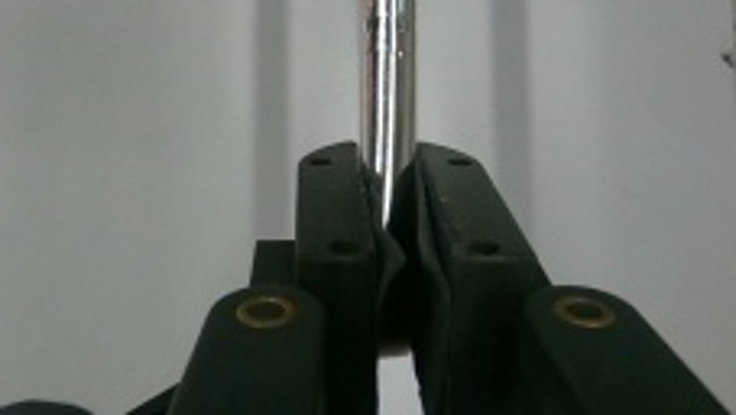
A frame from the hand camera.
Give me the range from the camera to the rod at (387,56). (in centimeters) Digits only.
9.5
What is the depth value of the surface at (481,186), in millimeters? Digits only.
95
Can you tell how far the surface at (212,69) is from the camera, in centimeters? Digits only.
16.0
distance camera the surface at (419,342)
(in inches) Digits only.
3.7
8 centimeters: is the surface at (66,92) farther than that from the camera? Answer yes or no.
yes
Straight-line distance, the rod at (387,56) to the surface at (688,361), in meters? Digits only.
0.110
